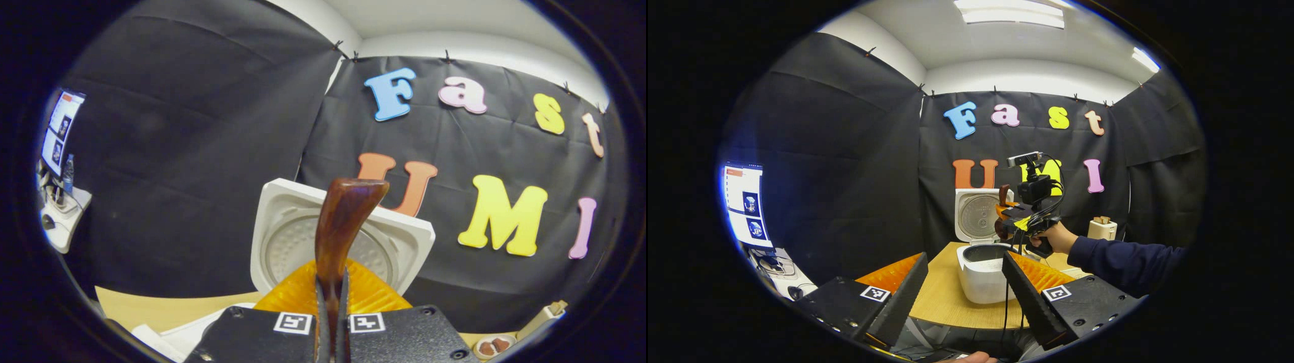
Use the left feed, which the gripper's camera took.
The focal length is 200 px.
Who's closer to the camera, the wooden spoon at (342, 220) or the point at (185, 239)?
the wooden spoon at (342, 220)
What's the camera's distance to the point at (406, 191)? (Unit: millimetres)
725 mm
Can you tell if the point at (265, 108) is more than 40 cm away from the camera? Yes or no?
yes
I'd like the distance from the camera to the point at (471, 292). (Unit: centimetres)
45.7 cm
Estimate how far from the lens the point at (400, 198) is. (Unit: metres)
0.733 m
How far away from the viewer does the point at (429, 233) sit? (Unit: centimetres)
19.3 cm
